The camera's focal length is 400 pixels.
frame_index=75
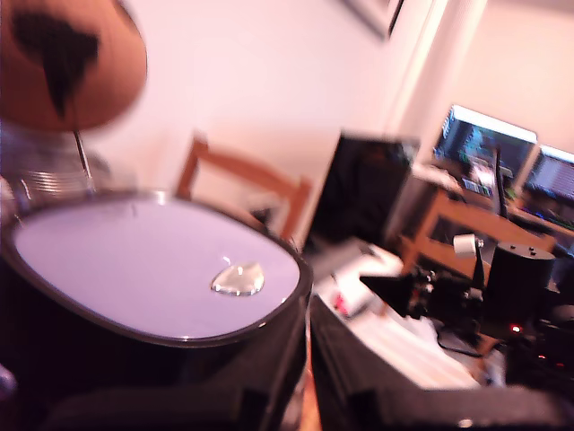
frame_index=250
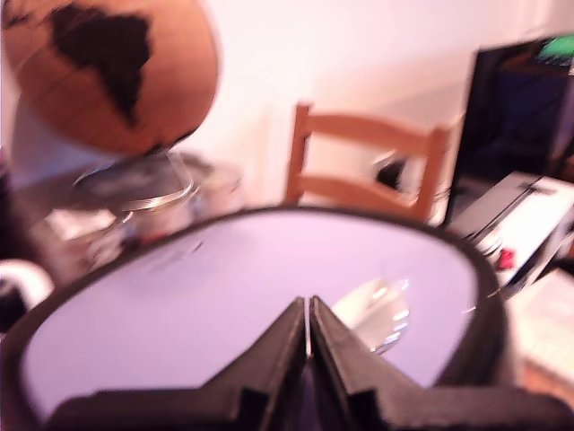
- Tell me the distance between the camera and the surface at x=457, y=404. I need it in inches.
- 2.1 in
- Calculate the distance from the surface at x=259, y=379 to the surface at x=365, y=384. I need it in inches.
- 0.8 in
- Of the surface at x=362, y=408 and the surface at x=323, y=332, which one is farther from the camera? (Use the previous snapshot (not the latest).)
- The surface at x=323, y=332
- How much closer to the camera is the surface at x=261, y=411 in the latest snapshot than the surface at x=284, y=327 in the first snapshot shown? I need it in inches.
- 1.5 in
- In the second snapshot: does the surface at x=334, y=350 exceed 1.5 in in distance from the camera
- Yes
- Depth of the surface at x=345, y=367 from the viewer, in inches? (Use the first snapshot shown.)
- 3.4 in
